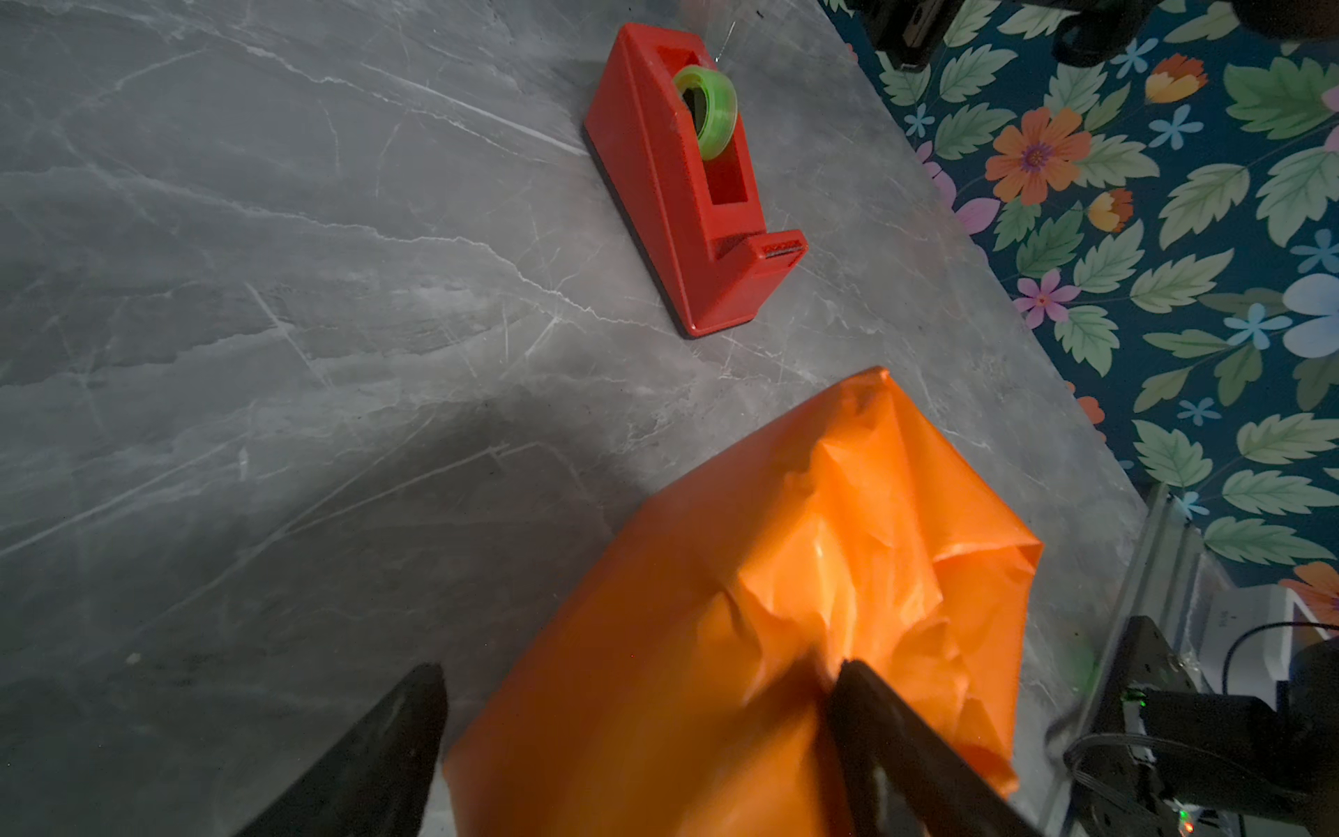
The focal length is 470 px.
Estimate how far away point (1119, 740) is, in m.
0.301
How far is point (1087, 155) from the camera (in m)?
0.505
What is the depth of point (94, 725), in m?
0.131
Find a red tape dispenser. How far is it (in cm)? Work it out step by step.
Position in the image: (662, 120)
Endpoints: (620, 205), (746, 143)
Size in the image = √((746 - 620)² + (205 - 143)²) = 140 px
True size ≈ 7.7 cm
Distance from the camera = focal length × true size / size in the image = 470 × 7.7 / 140 = 25.9 cm
